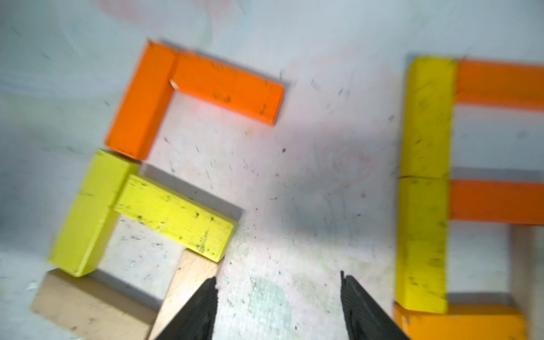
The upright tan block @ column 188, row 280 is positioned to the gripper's left.
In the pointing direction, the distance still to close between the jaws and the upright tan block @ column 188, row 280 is 1.3 in.
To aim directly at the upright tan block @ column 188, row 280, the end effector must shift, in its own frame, down.
